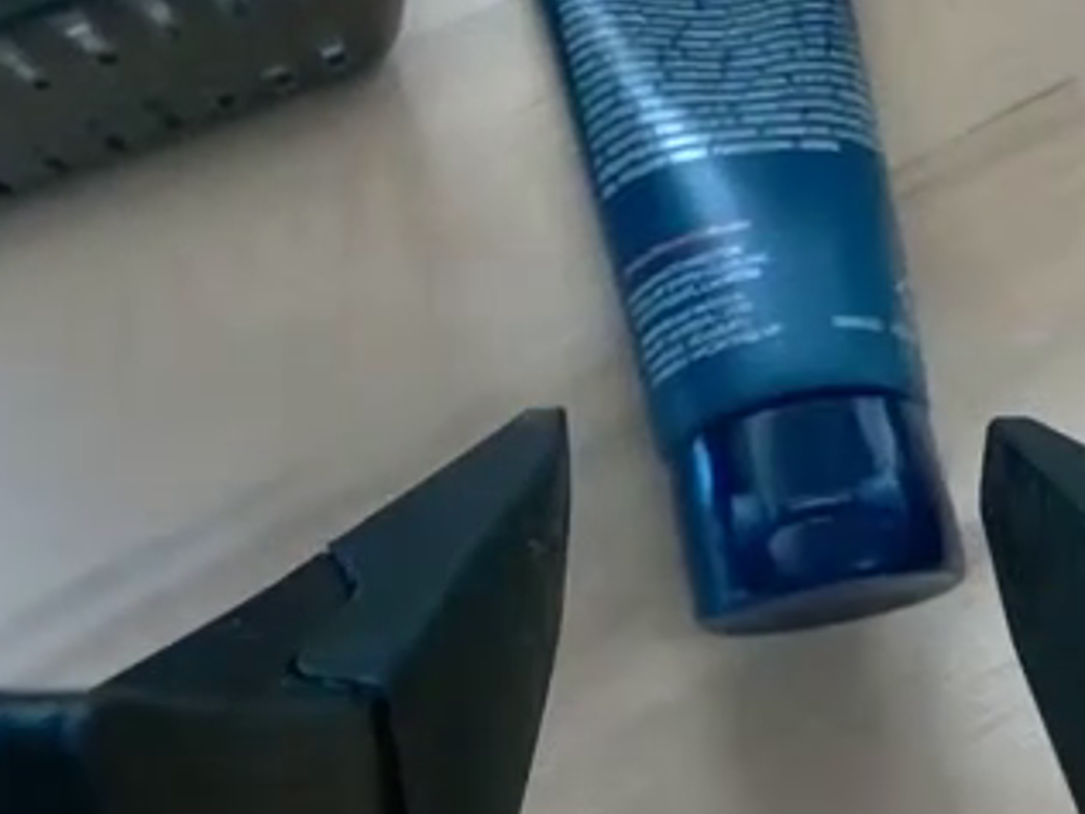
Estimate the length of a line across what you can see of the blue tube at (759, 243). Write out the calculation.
Actual span ≈ 3.3 cm
Edges: (614, 272), (890, 217)
Span in the image = sqrt((890 - 614)^2 + (272 - 217)^2) = 281 px
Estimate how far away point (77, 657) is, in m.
0.12
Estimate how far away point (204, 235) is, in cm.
14.0
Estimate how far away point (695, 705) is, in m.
0.13
